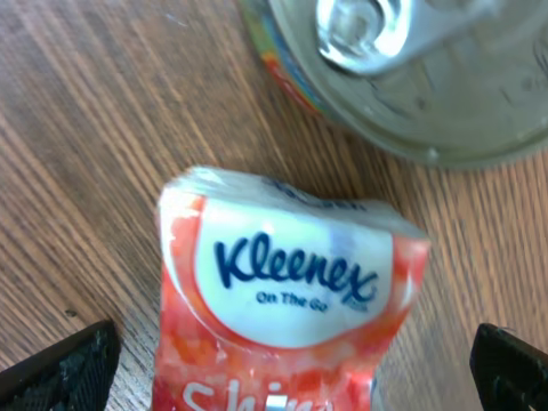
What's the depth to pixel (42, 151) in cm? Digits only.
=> 8.1
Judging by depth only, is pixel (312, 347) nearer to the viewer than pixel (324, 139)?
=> yes
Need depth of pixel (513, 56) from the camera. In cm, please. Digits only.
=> 6.1
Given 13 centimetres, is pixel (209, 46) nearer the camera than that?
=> yes
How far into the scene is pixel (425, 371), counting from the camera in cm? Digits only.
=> 12.5
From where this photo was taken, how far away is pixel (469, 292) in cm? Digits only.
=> 11.8
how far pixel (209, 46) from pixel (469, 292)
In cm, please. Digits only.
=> 10.7
